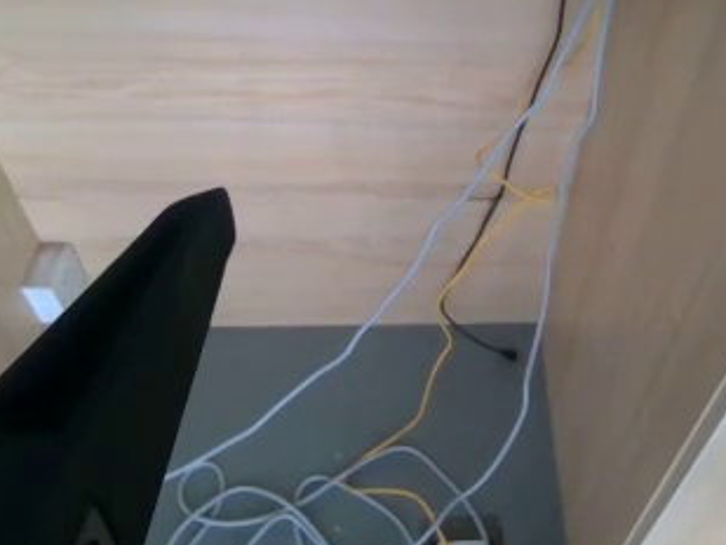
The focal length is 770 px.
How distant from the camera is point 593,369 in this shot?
995mm

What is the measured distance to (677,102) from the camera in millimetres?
682

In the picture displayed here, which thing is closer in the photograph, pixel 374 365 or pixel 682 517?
pixel 682 517

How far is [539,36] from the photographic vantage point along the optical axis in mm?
940

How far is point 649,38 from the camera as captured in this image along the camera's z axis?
2.456 feet

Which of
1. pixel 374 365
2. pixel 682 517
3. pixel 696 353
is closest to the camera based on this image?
pixel 696 353

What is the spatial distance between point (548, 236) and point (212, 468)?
0.647m

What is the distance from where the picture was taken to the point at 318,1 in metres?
0.936

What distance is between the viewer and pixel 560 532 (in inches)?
46.37

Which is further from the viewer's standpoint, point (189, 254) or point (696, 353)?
point (696, 353)

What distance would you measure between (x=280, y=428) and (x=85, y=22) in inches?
26.82

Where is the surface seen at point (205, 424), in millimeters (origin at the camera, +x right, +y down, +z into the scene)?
(-251, 249, 1334)

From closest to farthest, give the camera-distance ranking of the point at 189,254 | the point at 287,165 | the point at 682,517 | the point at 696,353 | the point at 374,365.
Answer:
the point at 189,254
the point at 696,353
the point at 682,517
the point at 287,165
the point at 374,365

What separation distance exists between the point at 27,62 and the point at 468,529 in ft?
2.922

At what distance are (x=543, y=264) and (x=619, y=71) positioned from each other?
0.467 meters

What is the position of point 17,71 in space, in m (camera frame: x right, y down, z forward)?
(-0.432, -0.256, 1.048)

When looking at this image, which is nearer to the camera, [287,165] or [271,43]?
[271,43]

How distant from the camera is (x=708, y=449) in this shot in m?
0.634

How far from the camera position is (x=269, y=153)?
3.702 ft

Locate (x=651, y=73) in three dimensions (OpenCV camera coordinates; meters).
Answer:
(0.293, -0.201, 0.751)

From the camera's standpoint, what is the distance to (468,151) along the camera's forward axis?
109.4 cm

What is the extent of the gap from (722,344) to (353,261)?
30.46 inches

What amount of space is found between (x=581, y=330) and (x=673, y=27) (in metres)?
0.478
